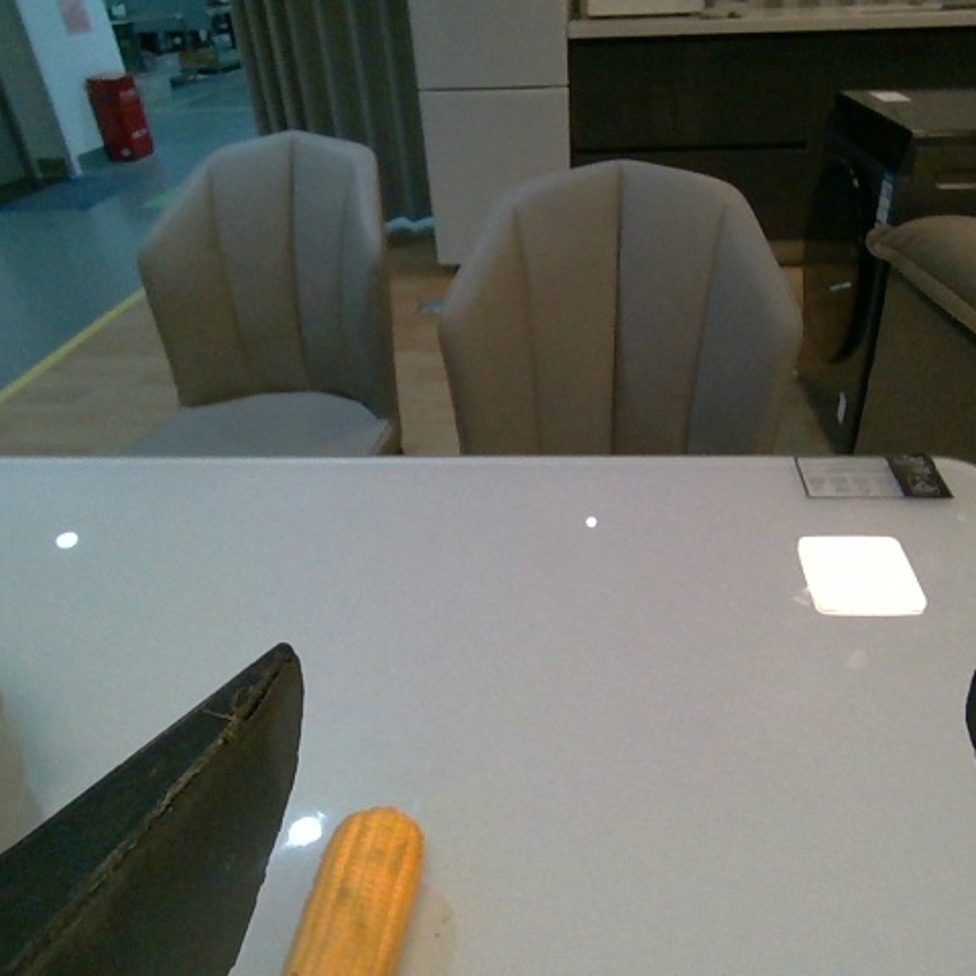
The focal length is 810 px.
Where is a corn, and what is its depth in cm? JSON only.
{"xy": [352, 926], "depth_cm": 36.6}
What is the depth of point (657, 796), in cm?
49.0
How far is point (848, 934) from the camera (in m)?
0.418
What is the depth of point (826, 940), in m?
0.415
